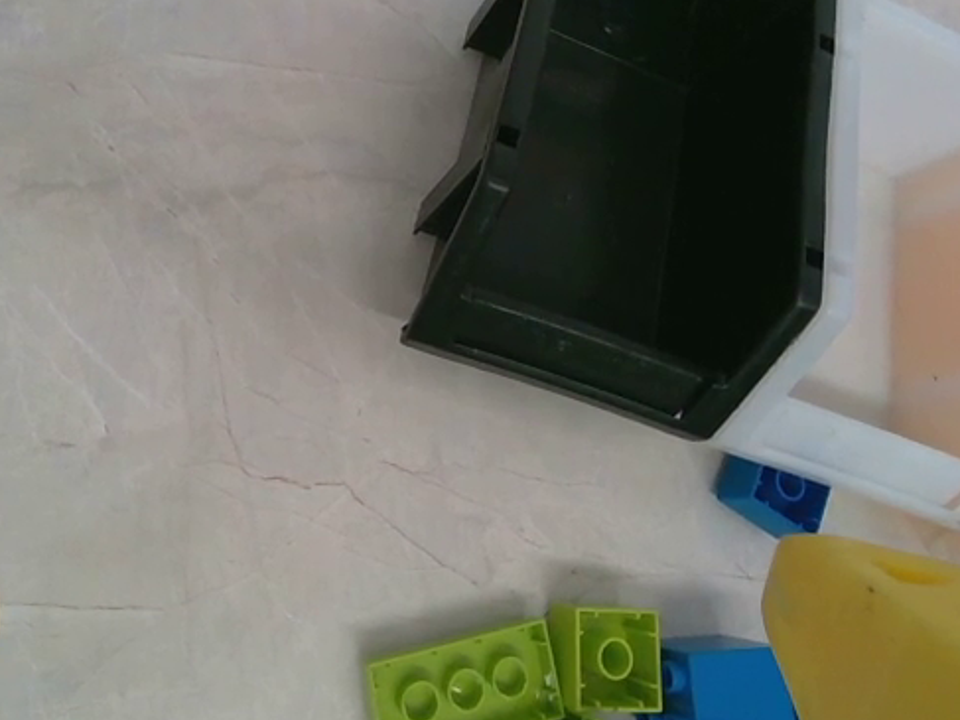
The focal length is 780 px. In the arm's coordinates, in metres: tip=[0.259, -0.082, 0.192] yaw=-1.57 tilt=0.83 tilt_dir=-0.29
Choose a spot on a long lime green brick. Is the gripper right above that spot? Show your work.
Long lime green brick: at (485, 687)
Where the gripper would land: (211, 561)
Gap right in the picture ≈ 0.089 m
Gap up in the picture ≈ -0.039 m
Picture right, in the arm's axes = (cos(yaw), sin(yaw)) = (cos(-1.57), sin(-1.57)) = (0.001, -1.000)
Picture up, in the arm's axes = (-sin(yaw), cos(yaw)) = (1.000, 0.001)
Move = gap right · picture right + gap up · picture up = 0.089 · (0.001, -1.000) + (-0.039) · (1.000, 0.001) = (-0.039, -0.089) m
Target = tip + move = (0.259, -0.082) + (-0.039, -0.089) = (0.220, -0.171) m
Length of the move = √((-0.039)² + (-0.089)²) = 0.097 m
Lined up (within 0.02 m)? 0.097 ≥ 0.02, so no
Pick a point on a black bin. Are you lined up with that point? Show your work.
Black bin: at (625, 216)
Where the gripper would land: (211, 561)
Gap right in the picture ≈ 0.165 m
Gap up in the picture ≈ 0.139 m
Picture right, in the arm's axes = (cos(yaw), sin(yaw)) = (cos(-1.57), sin(-1.57)) = (0.001, -1.000)
Picture up, in the arm's axes = (-sin(yaw), cos(yaw)) = (1.000, 0.001)
Move = gap right · picture right + gap up · picture up = 0.165 · (0.001, -1.000) + 0.139 · (1.000, 0.001) = (0.139, -0.165) m
Target = tip + move = (0.259, -0.082) + (0.139, -0.165) = (0.398, -0.247) m
Length of the move = √(0.139² + (-0.165)²) = 0.216 m
Lined up (within 0.02 m)? 0.216 ≥ 0.02, so no
